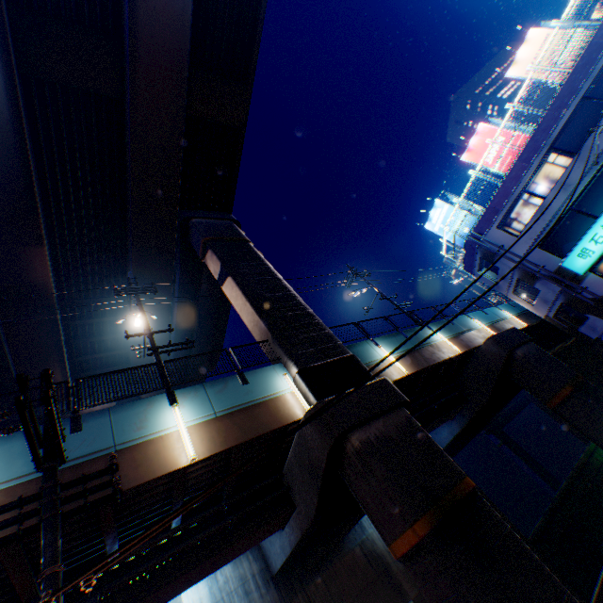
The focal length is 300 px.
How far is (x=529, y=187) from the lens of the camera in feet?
67.1

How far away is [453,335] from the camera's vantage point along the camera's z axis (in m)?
18.7

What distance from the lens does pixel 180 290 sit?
21.9 meters

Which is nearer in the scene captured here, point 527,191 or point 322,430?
point 322,430

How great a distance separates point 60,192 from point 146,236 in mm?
4613

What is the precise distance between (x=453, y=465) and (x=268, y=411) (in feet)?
20.9

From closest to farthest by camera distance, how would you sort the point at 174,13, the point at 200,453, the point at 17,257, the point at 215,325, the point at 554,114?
the point at 200,453 → the point at 174,13 → the point at 17,257 → the point at 554,114 → the point at 215,325

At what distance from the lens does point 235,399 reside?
10.4 metres

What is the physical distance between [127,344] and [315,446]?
20.8 m

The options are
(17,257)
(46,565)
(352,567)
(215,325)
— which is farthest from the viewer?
(215,325)

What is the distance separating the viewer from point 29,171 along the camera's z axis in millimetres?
14203

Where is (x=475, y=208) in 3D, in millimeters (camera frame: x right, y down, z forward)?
(13234, -7065, 22953)

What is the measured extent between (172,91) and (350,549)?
82.3 ft

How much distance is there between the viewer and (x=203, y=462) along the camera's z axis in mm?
9352

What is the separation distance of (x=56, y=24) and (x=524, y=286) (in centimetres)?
3064

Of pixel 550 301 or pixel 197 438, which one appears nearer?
pixel 197 438

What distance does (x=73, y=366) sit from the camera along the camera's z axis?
23203mm

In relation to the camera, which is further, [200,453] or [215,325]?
[215,325]

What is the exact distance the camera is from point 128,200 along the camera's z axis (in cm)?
1789

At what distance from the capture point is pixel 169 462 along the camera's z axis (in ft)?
27.0

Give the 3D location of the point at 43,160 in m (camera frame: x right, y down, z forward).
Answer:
(-13.14, -7.18, 15.38)

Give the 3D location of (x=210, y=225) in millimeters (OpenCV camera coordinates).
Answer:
(-6036, -5035, 20016)

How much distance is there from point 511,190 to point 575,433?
1569 inches
